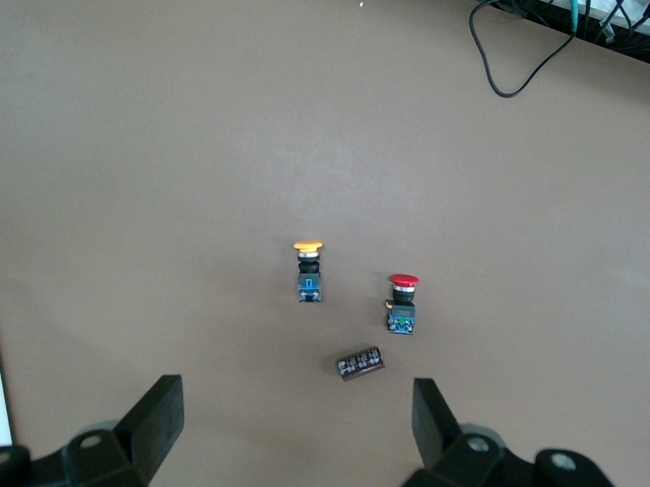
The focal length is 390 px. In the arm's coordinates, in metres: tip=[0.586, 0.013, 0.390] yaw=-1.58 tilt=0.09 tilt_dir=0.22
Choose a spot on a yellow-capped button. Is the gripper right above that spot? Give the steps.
Yellow-capped button: pixel (309, 271)
Spot straight below the gripper: (323, 279)
Gap right in the picture ≈ -0.017 m
Gap up in the picture ≈ 0.014 m
Picture right, in the arm's axes = (cos(yaw), sin(yaw)) = (cos(-1.58), sin(-1.58)) = (-0.009, -1.000)
Picture up, in the arm's axes = (-sin(yaw), cos(yaw)) = (1.000, -0.009)
Move = gap right * picture right + gap up * picture up = -0.017 * (-0.009, -1.000) + 0.014 * (1.000, -0.009) = (0.014, 0.017) m
Target = tip + move = (0.586, 0.013) + (0.014, 0.017) = (0.600, 0.030) m
Distance to move = sqrt(0.014^2 + 0.017^2) = 0.022 m
Lined up (within 0.02 m)? 0.022 >= 0.02, so no
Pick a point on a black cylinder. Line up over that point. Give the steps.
Black cylinder: pixel (362, 361)
Spot straight below the gripper: (323, 279)
Gap right in the picture ≈ 0.052 m
Gap up in the picture ≈ -0.112 m
Picture right, in the arm's axes = (cos(yaw), sin(yaw)) = (cos(-1.58), sin(-1.58)) = (-0.009, -1.000)
Picture up, in the arm's axes = (-sin(yaw), cos(yaw)) = (1.000, -0.009)
Move = gap right * picture right + gap up * picture up = 0.052 * (-0.009, -1.000) + (-0.112) * (1.000, -0.009) = (-0.112, -0.051) m
Target = tip + move = (0.586, 0.013) + (-0.112, -0.051) = (0.474, -0.038) m
Distance to move = sqrt((-0.112)^2 + (-0.051)^2) = 0.123 m
Lined up before the move (within 0.02 m)? 0.123 >= 0.02, so no
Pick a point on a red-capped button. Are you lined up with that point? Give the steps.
Red-capped button: pixel (401, 302)
Spot straight below the gripper: (323, 279)
Gap right in the picture ≈ 0.107 m
Gap up in the picture ≈ -0.032 m
Picture right, in the arm's axes = (cos(yaw), sin(yaw)) = (cos(-1.58), sin(-1.58)) = (-0.009, -1.000)
Picture up, in the arm's axes = (-sin(yaw), cos(yaw)) = (1.000, -0.009)
Move = gap right * picture right + gap up * picture up = 0.107 * (-0.009, -1.000) + (-0.032) * (1.000, -0.009) = (-0.033, -0.107) m
Target = tip + move = (0.586, 0.013) + (-0.033, -0.107) = (0.553, -0.094) m
Distance to move = sqrt((-0.033)^2 + (-0.107)^2) = 0.112 m
Lined up (within 0.02 m)? 0.112 >= 0.02, so no
